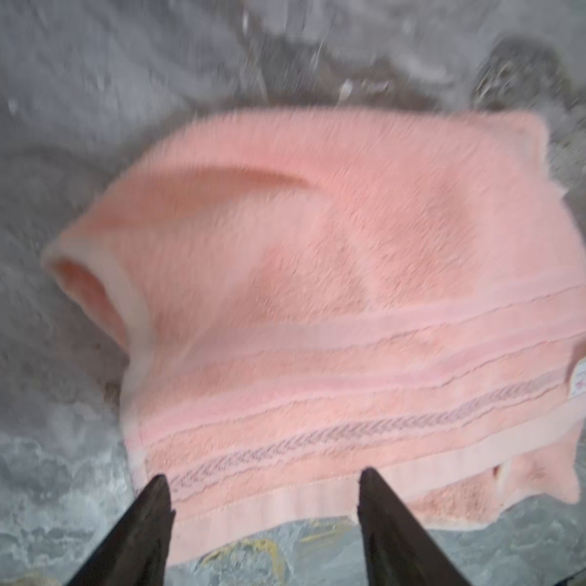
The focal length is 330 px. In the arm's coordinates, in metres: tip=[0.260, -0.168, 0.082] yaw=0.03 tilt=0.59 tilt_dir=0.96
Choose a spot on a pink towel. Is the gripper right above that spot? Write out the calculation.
Pink towel: pixel (337, 279)
Going straight down, the gripper lands at: (209, 417)
Gap right in the image ≈ 0.057 m
Gap up in the image ≈ 0.060 m
Image right, in the arm's axes = (cos(yaw), sin(yaw)) = (cos(0.03), sin(0.03)) = (1.000, 0.030)
Image up, in the arm's axes = (-sin(yaw), cos(yaw)) = (-0.030, 1.000)
Move = gap right * image right + gap up * image up = 0.057 * (1.000, 0.030) + 0.060 * (-0.030, 1.000) = (0.055, 0.062) m
New position = tip + move = (0.260, -0.168) + (0.055, 0.062) = (0.315, -0.106) m
Distance to move = sqrt(0.055^2 + 0.062^2) = 0.083 m
Lined up (within 0.02 m)? 0.083 >= 0.02, so no
